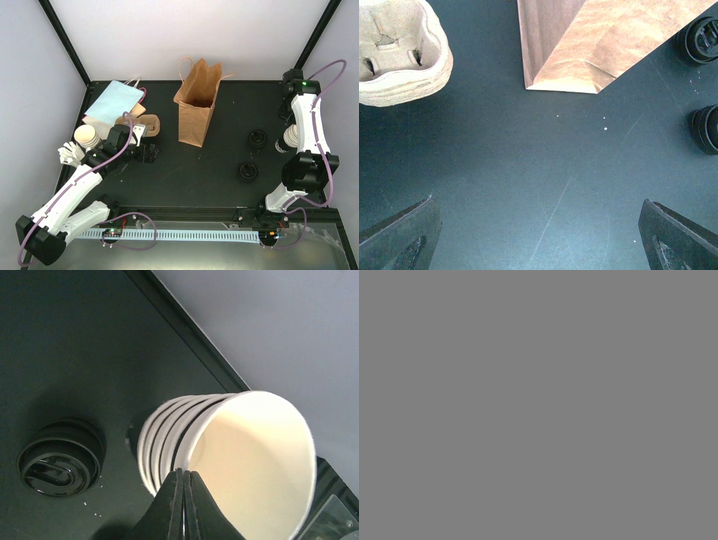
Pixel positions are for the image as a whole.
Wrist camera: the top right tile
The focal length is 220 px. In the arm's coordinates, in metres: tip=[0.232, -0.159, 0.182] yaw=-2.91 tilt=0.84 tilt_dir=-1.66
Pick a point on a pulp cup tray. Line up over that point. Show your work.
Pulp cup tray: pixel (398, 53)
Going straight down, the gripper lands at: (490, 212)
Offset right in the picture ≈ -0.117 m
Offset up in the picture ≈ 0.159 m
Picture right, in the arm's axes = (cos(yaw), sin(yaw)) = (cos(-2.91), sin(-2.91)) = (-0.973, -0.230)
Picture up, in the arm's axes = (-sin(yaw), cos(yaw)) = (0.230, -0.973)
Move = offset right × picture right + offset up × picture up = -0.117 × (-0.973, -0.230) + 0.159 × (0.230, -0.973) = (0.150, -0.128) m
Target = tip + move = (0.232, -0.159) + (0.150, -0.128) = (0.382, -0.287) m
Distance to move = √(0.150² + (-0.128)²) = 0.197 m
Lined up to begin with (within 0.02 m)? 0.197 ≥ 0.02, so no
